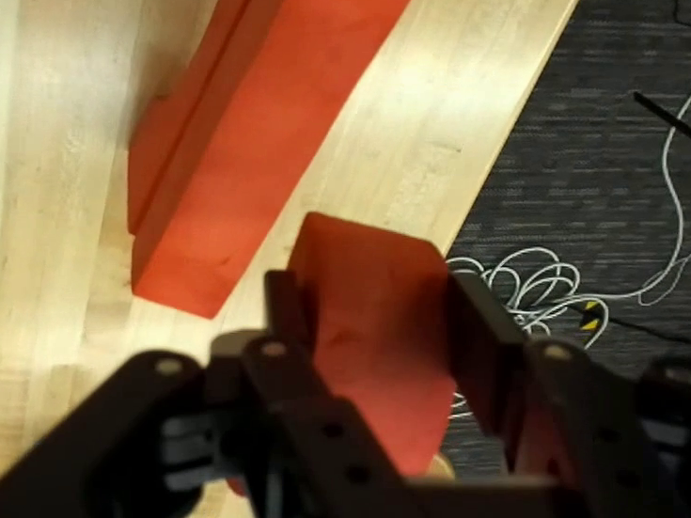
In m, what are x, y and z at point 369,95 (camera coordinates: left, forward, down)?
(-0.011, 0.355, -0.084)

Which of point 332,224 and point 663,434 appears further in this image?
point 332,224

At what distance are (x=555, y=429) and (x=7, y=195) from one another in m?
0.31

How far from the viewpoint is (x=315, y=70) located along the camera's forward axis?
21.7 centimetres

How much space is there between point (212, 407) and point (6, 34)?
252mm

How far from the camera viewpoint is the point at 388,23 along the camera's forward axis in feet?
0.70

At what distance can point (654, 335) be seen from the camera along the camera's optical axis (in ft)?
7.45

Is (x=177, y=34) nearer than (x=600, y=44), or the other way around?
(x=177, y=34)

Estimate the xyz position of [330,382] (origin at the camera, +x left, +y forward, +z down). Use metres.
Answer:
(0.004, 0.154, 0.027)

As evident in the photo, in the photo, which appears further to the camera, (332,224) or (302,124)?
(302,124)

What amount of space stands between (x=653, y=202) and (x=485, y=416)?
195.9cm

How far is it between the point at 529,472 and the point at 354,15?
0.14 m

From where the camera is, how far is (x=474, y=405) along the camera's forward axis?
15.4cm

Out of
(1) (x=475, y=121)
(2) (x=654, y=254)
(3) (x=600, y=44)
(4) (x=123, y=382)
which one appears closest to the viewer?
(4) (x=123, y=382)

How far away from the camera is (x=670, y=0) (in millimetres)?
1585

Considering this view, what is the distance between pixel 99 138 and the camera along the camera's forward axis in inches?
13.02

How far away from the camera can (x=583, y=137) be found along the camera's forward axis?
176.0cm

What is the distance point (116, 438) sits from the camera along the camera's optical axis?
0.10 m

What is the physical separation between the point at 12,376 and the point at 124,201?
0.472 ft

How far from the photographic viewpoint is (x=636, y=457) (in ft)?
0.32

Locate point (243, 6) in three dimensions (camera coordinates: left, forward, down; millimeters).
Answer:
(35, 236, -88)

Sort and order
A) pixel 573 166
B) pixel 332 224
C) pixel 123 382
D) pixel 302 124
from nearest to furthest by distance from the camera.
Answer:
pixel 123 382 → pixel 332 224 → pixel 302 124 → pixel 573 166

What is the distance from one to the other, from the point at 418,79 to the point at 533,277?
172.4 centimetres
